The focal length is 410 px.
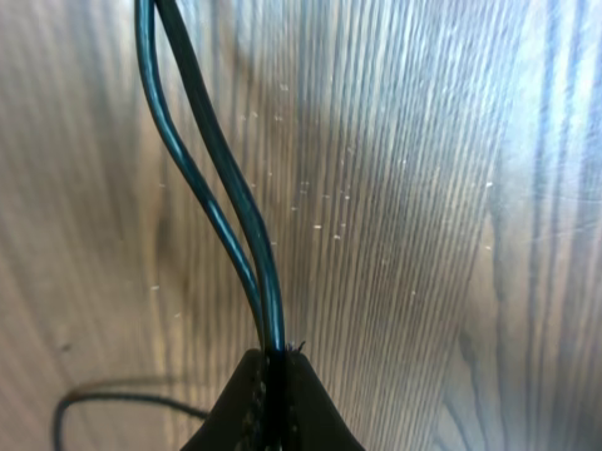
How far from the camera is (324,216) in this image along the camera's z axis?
7.64 inches

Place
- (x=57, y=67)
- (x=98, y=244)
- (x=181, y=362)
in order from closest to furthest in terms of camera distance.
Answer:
(x=57, y=67)
(x=98, y=244)
(x=181, y=362)

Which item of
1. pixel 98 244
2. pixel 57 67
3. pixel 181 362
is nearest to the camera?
pixel 57 67

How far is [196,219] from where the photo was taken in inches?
7.56

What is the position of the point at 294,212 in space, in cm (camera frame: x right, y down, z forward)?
(-0.3, -0.6, 19.3)

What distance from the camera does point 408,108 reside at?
0.578ft

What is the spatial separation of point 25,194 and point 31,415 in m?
0.146

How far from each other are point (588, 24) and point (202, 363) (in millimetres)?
240

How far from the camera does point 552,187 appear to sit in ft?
0.634

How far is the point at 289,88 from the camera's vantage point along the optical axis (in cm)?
17.1

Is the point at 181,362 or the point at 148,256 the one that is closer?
the point at 148,256

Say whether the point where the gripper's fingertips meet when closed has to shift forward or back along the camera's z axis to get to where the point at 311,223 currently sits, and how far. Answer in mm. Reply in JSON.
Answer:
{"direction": "forward", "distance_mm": 100}

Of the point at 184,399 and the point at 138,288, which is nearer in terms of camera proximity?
the point at 138,288

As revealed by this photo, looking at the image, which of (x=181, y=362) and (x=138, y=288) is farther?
(x=181, y=362)

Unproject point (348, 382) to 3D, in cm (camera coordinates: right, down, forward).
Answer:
(2.7, 9.1, 23.6)

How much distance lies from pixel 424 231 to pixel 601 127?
87 mm

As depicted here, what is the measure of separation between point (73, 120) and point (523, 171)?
20.2 centimetres

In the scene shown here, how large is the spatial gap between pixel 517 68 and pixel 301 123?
0.092m

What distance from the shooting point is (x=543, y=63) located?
17.1cm

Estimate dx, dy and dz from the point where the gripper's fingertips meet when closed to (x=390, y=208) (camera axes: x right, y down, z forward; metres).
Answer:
(0.048, -0.042, 0.099)

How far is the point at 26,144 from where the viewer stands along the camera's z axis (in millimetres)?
175

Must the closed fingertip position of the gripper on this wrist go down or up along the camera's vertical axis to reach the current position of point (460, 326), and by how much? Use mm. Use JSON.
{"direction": "down", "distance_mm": 20}

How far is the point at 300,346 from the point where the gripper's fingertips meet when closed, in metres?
0.133

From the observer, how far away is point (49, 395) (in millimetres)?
233

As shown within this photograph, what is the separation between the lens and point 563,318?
0.223 meters

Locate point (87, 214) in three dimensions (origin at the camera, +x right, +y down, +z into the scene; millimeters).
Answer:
(-102, -5, 189)

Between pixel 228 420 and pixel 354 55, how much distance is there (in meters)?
0.148
